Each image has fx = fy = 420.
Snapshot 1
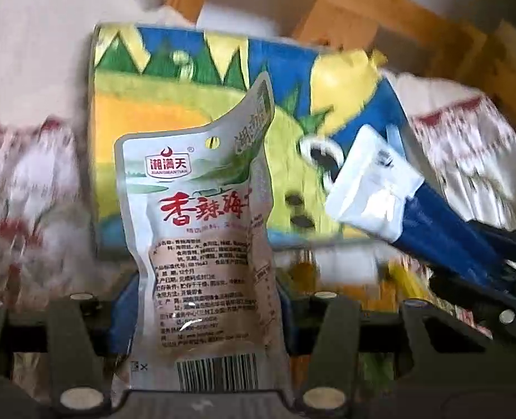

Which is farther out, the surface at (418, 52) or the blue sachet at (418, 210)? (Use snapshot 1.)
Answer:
The surface at (418, 52) is the more distant one.
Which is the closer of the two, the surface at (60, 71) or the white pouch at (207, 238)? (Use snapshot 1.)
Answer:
The nearer one is the white pouch at (207, 238).
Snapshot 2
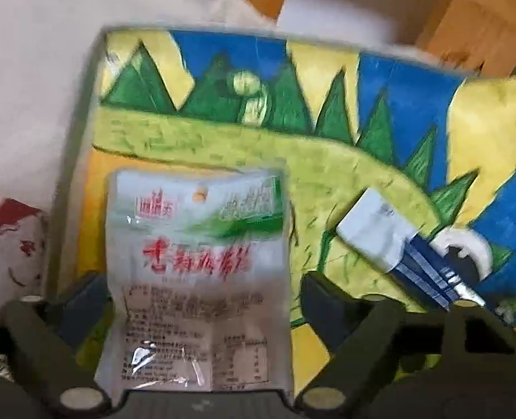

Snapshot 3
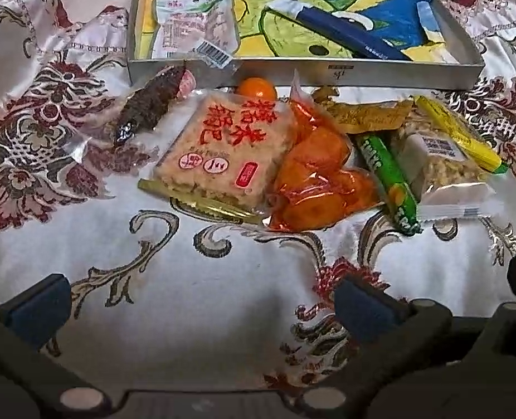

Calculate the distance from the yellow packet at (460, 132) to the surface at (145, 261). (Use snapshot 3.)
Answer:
Somewhere around 24.2 cm.
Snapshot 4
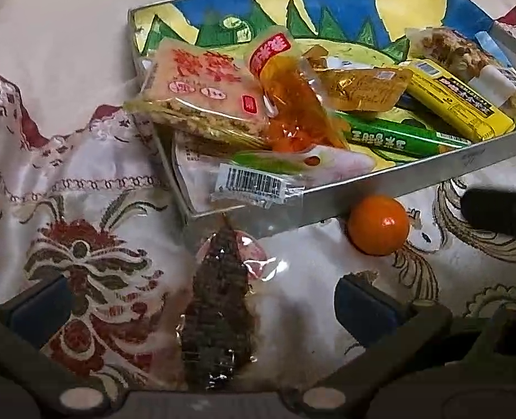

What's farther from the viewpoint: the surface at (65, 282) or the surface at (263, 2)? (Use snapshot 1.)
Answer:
That would be the surface at (263, 2).
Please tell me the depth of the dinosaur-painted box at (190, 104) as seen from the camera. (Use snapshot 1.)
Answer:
Maybe 39.6 cm.
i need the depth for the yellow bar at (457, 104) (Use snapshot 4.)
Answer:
27.1 cm.
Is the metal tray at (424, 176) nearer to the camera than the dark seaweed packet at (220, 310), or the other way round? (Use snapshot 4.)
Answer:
Going with the dark seaweed packet.
